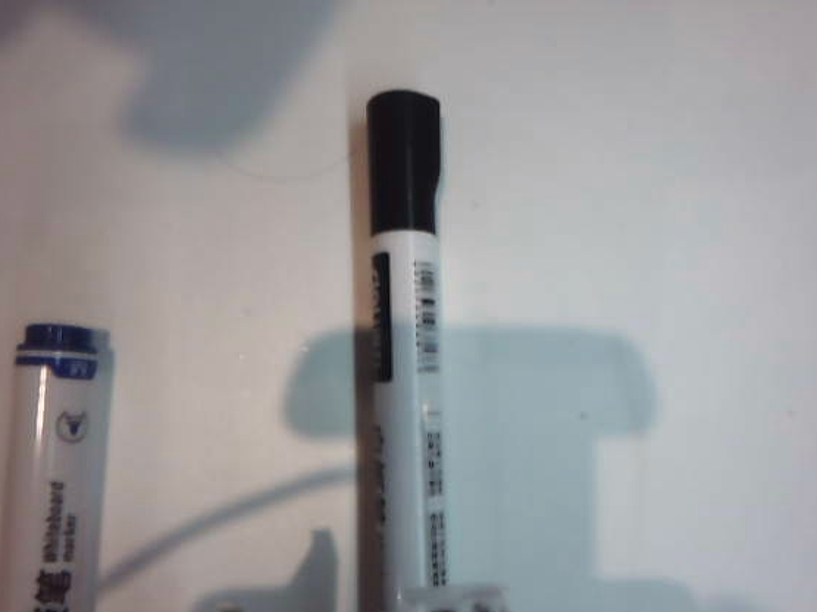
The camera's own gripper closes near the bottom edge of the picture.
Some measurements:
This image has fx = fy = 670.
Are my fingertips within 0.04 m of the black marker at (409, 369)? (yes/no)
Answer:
No
